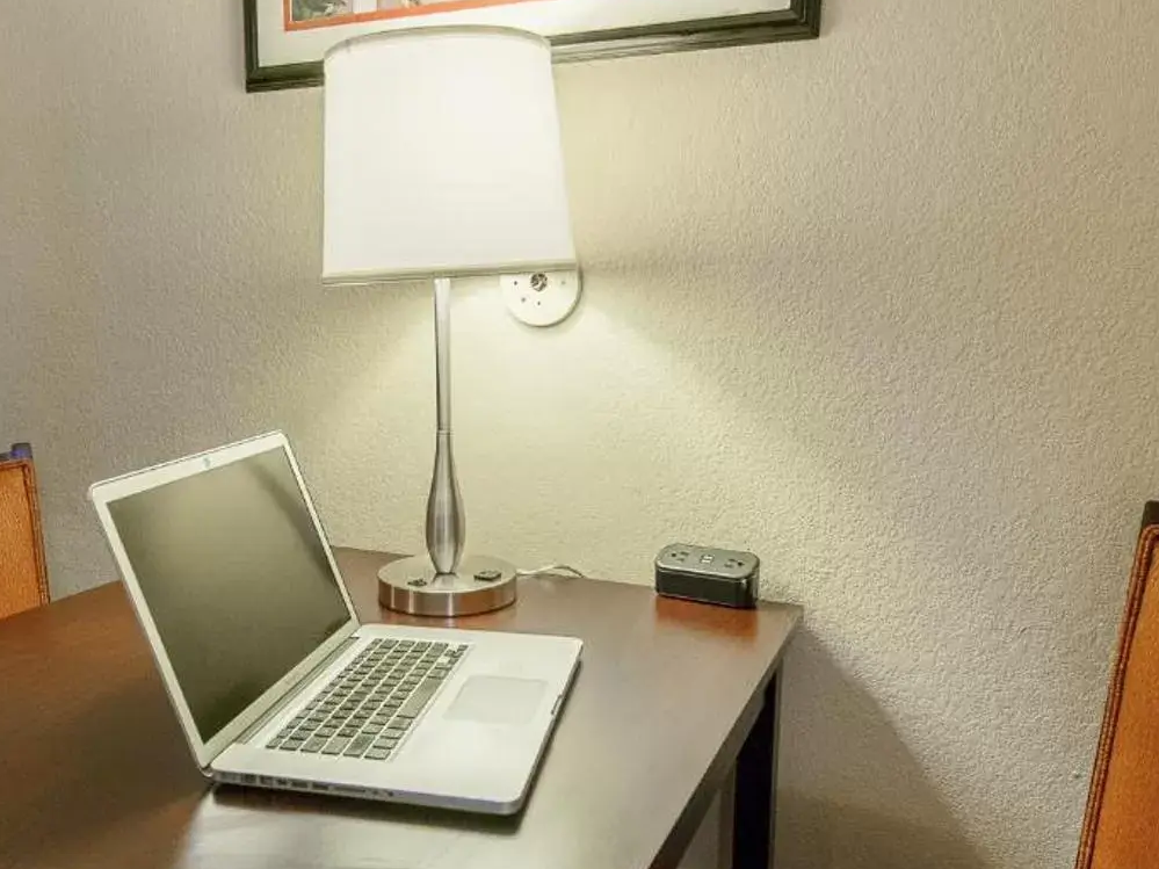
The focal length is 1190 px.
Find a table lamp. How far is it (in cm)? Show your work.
Position in the image: (439, 222)
Endpoints: (444, 28), (449, 614)
Size in pixels = sqrt((449 - 444)^2 + (614 - 28)^2) = 586 px
Physical size ≈ 62.0 cm
Distance from the camera = focal length * physical size / size in pixels = 1190 * 62.0 / 586 = 125.9 cm
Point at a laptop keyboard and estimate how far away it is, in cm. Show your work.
Position in the image: (370, 701)
Endpoints: (285, 752), (464, 647)
Size in pixels = sqrt((464 - 285)^2 + (752 - 647)^2) = 208 px
Physical size ≈ 18.7 cm
Distance from the camera = focal length * physical size / size in pixels = 1190 * 18.7 / 208 = 107.0 cm
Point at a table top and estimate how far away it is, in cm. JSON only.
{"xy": [237, 867], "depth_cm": 85.6}
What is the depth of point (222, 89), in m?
1.725
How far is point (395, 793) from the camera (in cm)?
92.4
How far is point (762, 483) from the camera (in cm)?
146.7
